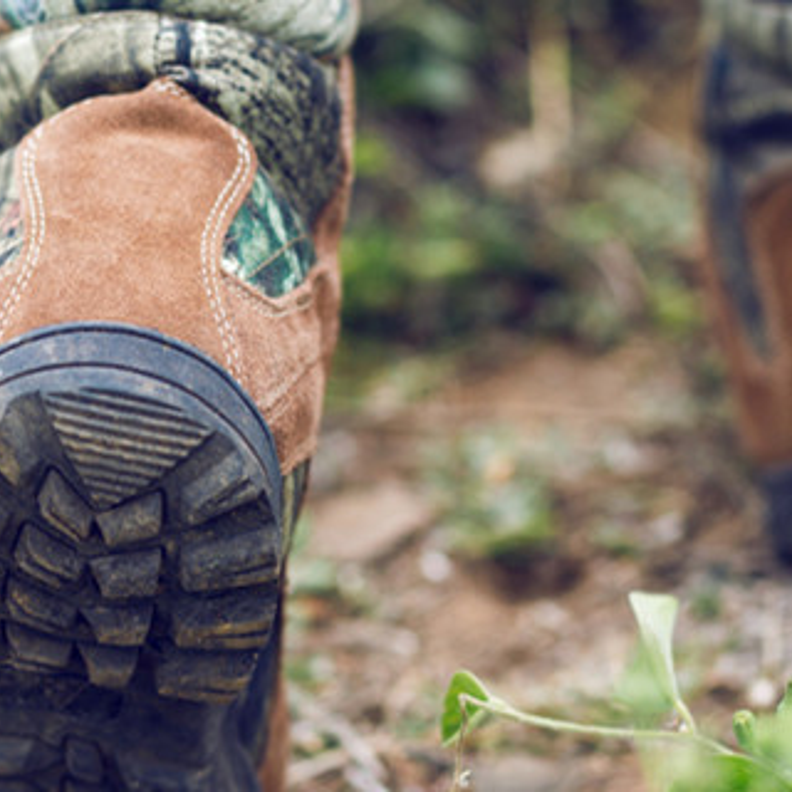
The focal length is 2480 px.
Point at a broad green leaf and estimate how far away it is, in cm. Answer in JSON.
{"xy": [657, 647], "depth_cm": 49.5}
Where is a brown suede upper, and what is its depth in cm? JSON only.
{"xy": [139, 261], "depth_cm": 48.4}
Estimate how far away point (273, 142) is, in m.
0.524
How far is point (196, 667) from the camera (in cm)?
48.1
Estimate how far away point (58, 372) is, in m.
0.458
